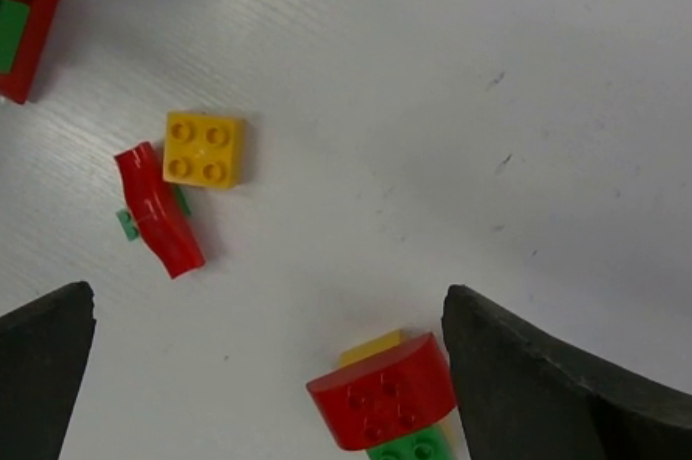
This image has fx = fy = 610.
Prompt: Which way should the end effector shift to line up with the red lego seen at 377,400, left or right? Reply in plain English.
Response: Right, that's it.

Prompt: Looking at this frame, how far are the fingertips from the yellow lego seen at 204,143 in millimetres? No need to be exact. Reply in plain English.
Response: Distance is 138 millimetres.

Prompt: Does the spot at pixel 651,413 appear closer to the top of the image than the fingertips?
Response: No.

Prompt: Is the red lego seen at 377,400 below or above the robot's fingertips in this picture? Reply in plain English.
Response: The red lego seen at 377,400 appears below the robot's fingertips in the picture.

